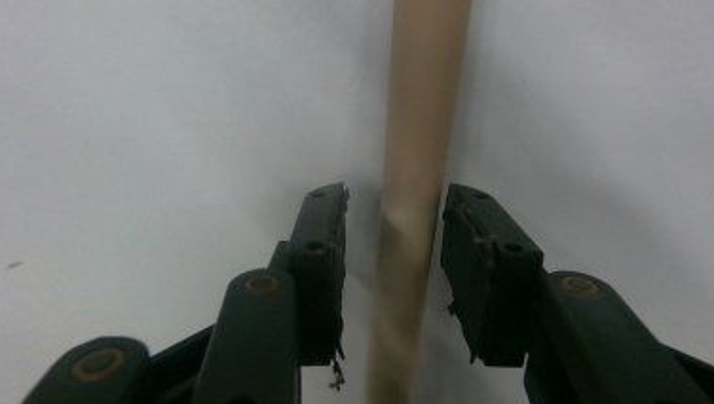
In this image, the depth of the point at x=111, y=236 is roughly 11.6 cm.
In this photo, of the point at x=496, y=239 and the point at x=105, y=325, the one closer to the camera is the point at x=496, y=239.
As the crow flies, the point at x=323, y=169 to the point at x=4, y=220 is 9.0 cm.
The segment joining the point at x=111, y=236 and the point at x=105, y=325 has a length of 2.6 cm.
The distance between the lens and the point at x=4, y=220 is 11.4 cm.
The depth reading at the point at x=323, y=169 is 11.9 cm.
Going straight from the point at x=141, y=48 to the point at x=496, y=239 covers 10.5 cm.
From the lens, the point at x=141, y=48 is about 11.3 cm away.
